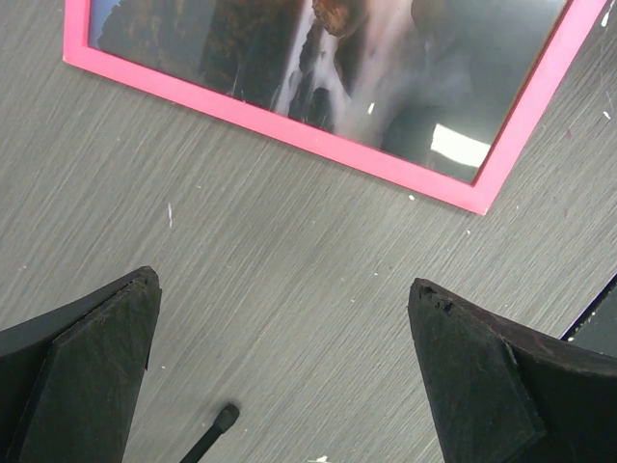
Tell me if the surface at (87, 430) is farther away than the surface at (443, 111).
no
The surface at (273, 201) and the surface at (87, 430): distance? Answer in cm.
I get 32.6 centimetres.
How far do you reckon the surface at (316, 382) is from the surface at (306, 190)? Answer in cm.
approx 19.2 centimetres
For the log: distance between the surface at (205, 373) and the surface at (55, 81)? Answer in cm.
It's about 34.4 centimetres.
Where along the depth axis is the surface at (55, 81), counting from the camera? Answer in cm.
Estimated at 42.4 centimetres.
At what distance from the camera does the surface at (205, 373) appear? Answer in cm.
It's about 42.7 centimetres away.
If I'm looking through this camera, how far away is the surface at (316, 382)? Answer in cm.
Somewhere near 41.8 centimetres.
